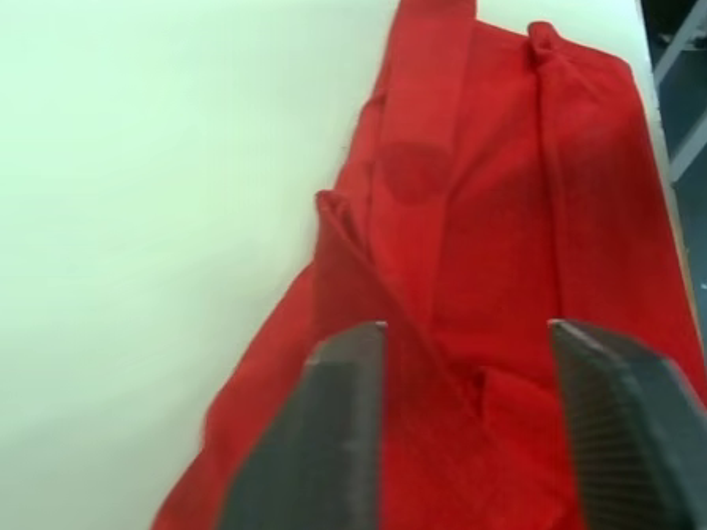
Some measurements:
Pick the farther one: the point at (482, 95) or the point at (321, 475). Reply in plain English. My answer is the point at (482, 95).
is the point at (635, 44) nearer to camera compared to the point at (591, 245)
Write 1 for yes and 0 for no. 0
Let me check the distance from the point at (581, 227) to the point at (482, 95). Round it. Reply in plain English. Looks like 10 cm.
